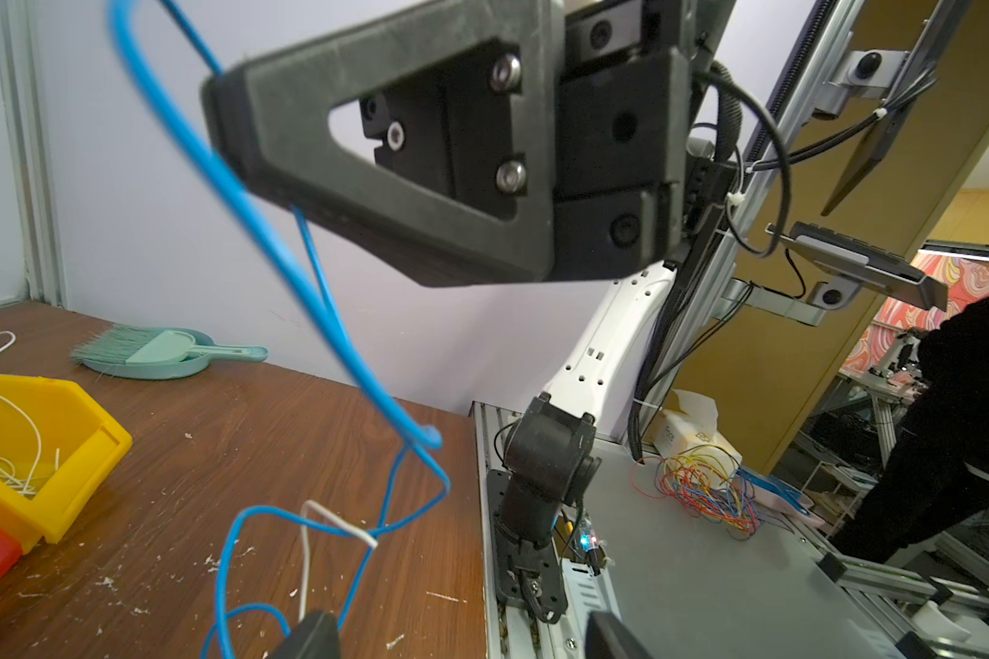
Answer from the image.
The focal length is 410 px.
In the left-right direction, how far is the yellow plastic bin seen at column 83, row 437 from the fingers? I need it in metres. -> left by 0.330 m
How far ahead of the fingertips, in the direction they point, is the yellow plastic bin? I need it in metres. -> 0.243 m
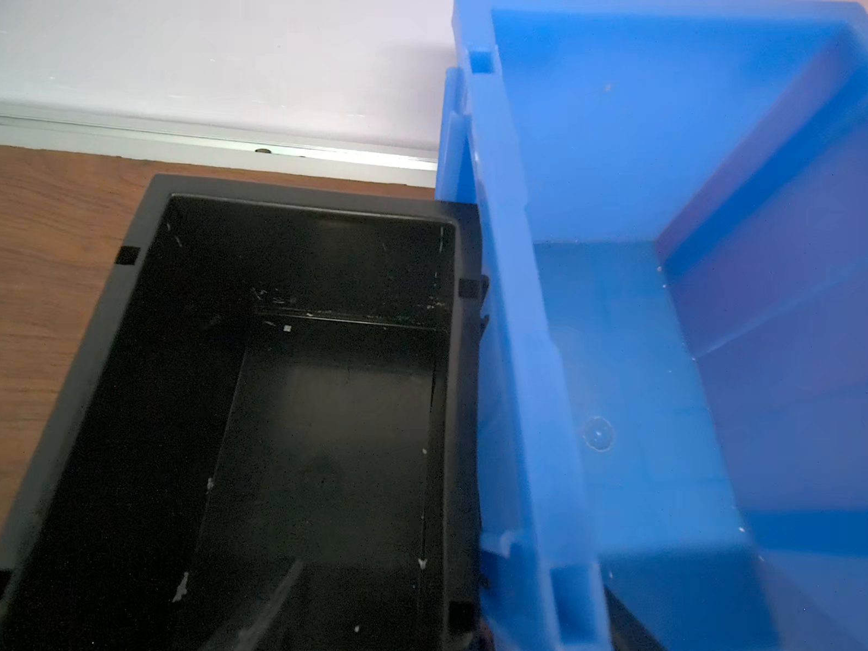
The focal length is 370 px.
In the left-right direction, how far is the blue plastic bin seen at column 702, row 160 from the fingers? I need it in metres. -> right by 0.140 m
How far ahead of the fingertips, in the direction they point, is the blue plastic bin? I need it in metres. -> 0.148 m
